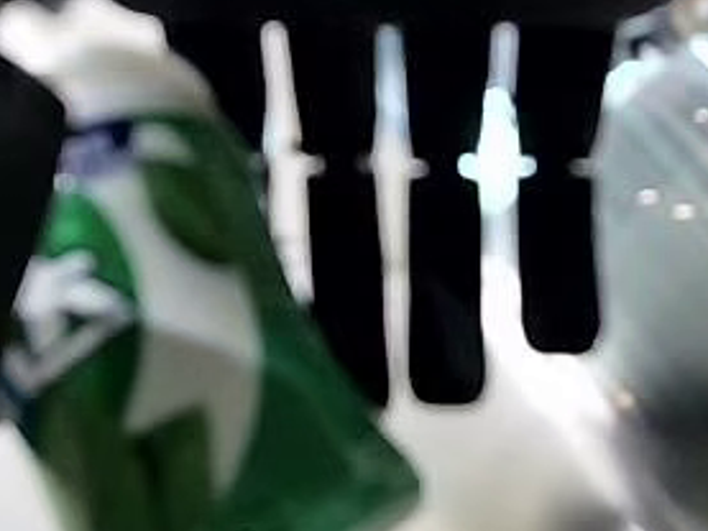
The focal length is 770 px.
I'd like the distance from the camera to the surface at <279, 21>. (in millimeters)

82 millimeters.

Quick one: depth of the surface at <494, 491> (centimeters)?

14.0 centimeters.

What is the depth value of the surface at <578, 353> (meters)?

0.117 meters.

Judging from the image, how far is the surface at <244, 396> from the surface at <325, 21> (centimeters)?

4.4 centimeters.

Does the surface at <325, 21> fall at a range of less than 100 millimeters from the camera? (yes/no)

Yes.

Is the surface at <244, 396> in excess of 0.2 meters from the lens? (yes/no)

No.

